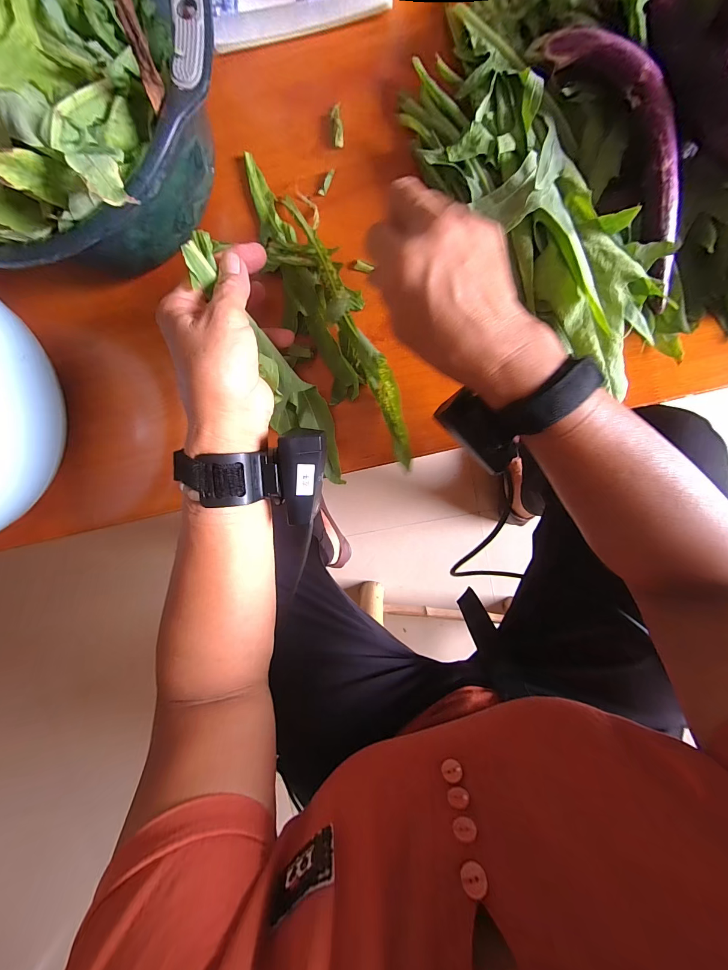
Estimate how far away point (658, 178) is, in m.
0.23
